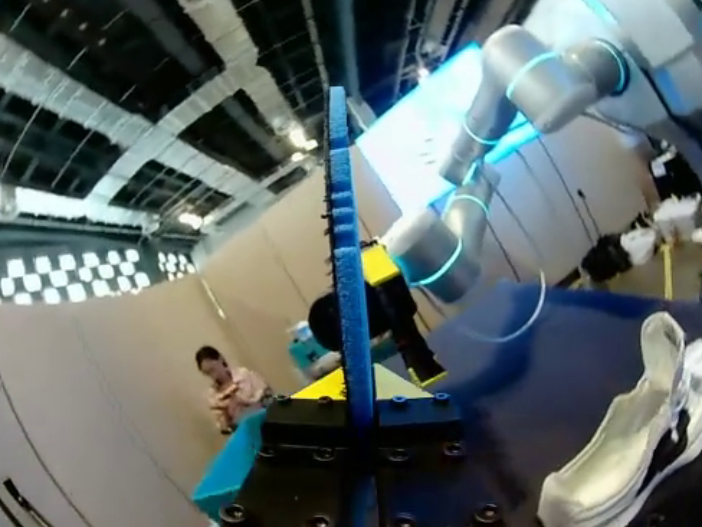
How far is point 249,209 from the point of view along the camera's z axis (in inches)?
271.94

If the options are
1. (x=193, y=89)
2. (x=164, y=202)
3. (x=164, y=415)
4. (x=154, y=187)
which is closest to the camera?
(x=164, y=415)

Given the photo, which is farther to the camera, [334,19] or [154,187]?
[154,187]

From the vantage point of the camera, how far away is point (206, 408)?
2052mm

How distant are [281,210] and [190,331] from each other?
134.5cm

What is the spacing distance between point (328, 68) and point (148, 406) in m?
5.943

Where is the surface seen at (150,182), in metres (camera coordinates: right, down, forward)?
(-4.000, -1.542, 4.920)

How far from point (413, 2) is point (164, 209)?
6.725m

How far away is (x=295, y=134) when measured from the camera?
616.9 cm

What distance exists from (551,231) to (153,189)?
21.487 ft

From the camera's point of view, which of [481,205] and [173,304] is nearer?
[481,205]

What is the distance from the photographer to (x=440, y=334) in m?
0.974

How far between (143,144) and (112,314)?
357.4 cm

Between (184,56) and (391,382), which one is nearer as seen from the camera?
(391,382)

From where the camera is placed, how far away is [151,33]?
2.481 meters

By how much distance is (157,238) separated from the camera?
6.336 meters

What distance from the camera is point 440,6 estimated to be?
13.713ft

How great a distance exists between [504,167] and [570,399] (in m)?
2.097

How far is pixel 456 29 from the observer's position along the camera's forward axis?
4549 millimetres

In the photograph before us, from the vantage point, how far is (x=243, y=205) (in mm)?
6916

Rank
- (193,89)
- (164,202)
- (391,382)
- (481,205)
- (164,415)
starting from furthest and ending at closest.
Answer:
(164,202) > (193,89) > (164,415) > (481,205) > (391,382)

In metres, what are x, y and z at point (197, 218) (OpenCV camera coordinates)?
(-3.732, -1.056, 6.673)

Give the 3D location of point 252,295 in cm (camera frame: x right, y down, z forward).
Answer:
(-88.3, 29.4, 262.0)
